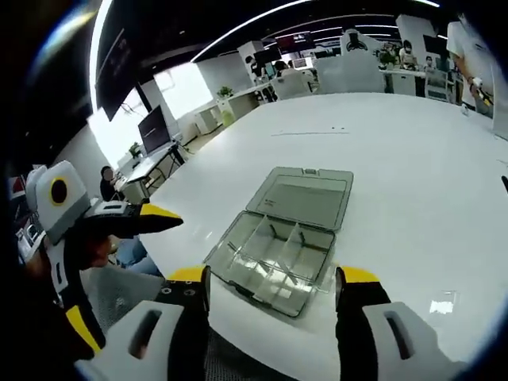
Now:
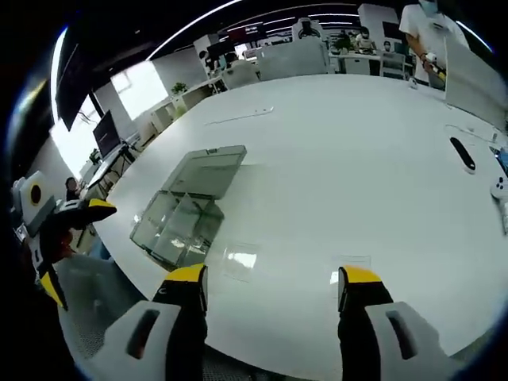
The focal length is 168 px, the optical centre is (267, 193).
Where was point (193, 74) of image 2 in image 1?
[238, 79]
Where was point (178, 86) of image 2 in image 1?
[225, 90]
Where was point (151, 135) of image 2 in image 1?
[193, 136]
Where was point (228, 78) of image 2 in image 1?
[278, 87]
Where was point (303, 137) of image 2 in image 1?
[394, 168]
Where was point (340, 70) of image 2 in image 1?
[387, 86]
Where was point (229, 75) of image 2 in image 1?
[280, 84]
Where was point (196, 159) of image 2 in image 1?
[286, 177]
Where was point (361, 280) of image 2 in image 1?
on the gripper
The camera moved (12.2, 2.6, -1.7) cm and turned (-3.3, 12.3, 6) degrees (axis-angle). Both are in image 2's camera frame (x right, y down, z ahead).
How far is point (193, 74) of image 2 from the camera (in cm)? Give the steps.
Match in image 1: (238, 79)
Lens distortion: too large to triangulate
Depth ≈ 436.4 cm
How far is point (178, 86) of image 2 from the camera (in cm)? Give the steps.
Match in image 1: (225, 90)
Lens distortion: too large to triangulate
Depth ≈ 333.0 cm
